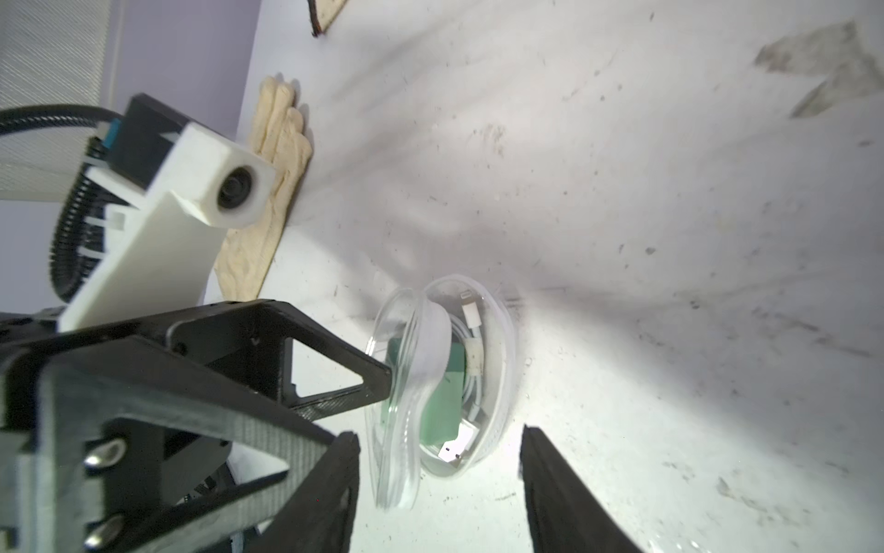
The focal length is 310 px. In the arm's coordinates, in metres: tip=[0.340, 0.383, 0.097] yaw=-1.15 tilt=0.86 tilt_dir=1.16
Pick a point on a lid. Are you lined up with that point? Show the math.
Lid: at (425, 327)
Where the gripper would land, going straight down: (533, 396)
Error right in the image: about -0.036 m
Error up in the image: about 0.032 m
Image right, in the arm's axes = (cos(yaw), sin(yaw)) = (cos(-1.15), sin(-1.15)) = (0.408, -0.913)
Image up, in the arm's axes = (-sin(yaw), cos(yaw)) = (0.913, 0.408)
Move = error right * image right + error up * image up = -0.036 * (0.408, -0.913) + 0.032 * (0.913, 0.408) = (0.015, 0.046) m
Target = tip + move = (0.340, 0.383) + (0.015, 0.046) = (0.355, 0.429) m
Length of the move = sqrt(0.015^2 + 0.046^2) = 0.048 m
Lined up (within 0.02 m)? 0.048 >= 0.02, so no
